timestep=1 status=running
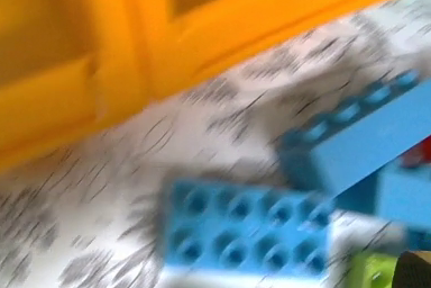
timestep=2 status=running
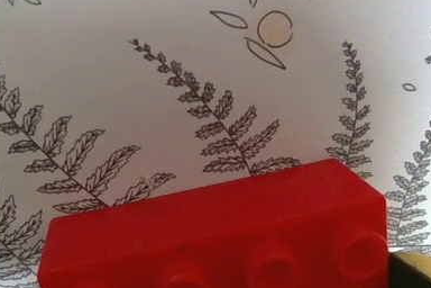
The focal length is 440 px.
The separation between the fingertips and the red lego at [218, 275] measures 1.7 centimetres.
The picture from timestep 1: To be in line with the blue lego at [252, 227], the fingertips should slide 2.7 centimetres to the right.
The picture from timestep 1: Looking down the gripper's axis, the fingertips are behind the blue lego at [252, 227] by 5.5 centimetres.
